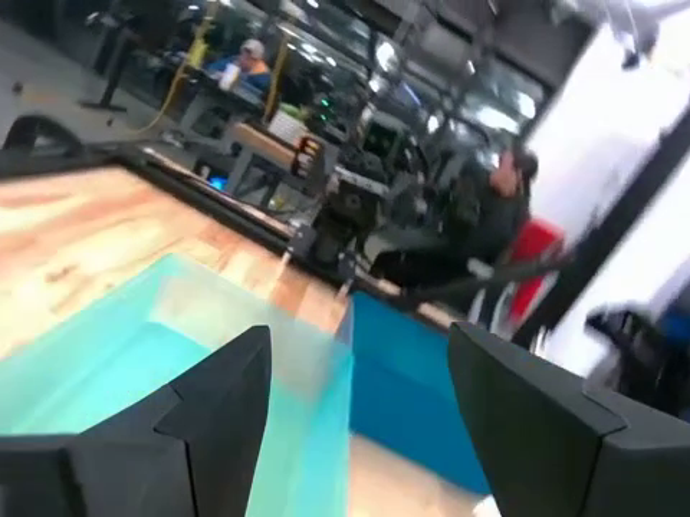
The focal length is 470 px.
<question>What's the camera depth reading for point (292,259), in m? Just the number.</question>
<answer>0.77</answer>
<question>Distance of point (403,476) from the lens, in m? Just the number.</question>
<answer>0.41</answer>
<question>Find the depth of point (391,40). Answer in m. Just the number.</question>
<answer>3.78</answer>
